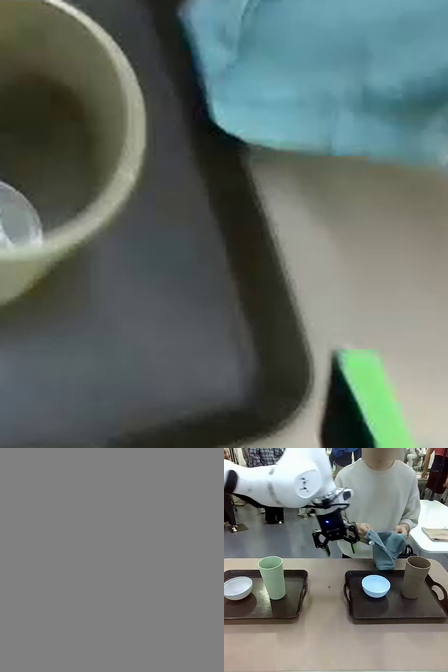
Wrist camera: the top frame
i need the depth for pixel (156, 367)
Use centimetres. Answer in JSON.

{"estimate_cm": 38.1}

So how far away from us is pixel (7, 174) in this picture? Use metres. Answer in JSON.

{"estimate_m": 0.365}

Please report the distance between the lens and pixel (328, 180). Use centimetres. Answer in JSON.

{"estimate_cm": 44.1}

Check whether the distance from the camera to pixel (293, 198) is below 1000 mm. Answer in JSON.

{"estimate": true}

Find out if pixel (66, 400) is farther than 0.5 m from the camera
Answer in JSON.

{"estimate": false}

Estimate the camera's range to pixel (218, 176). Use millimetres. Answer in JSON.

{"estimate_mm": 412}

